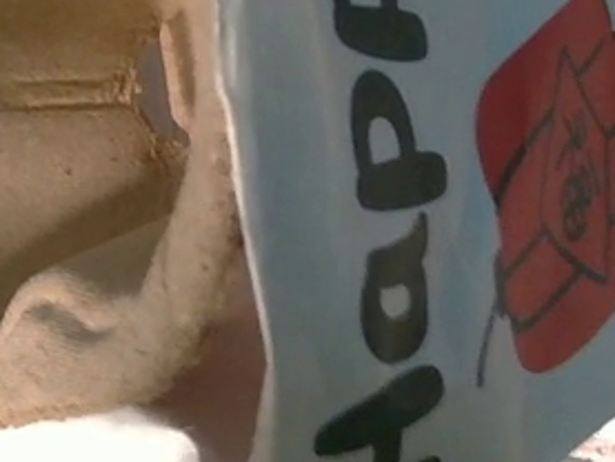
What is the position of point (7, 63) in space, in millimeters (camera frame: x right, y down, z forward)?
(-47, -26, 138)

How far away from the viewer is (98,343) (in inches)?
3.79

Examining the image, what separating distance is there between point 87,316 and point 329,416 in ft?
0.104

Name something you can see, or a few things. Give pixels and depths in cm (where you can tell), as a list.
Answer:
- carrier (38, 205): 13.9 cm
- bag (545, 138)

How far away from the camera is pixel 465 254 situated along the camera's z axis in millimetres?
97

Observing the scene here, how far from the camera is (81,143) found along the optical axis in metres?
0.142

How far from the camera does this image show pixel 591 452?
32.2 centimetres

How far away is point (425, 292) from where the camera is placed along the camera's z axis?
3.58 inches

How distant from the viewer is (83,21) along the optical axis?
0.141 metres

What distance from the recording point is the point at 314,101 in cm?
7.9

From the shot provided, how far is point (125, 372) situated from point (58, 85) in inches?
2.53

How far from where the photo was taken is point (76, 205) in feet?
0.464

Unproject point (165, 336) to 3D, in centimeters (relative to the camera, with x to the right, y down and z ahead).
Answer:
(-1.5, 1.1, 9.2)
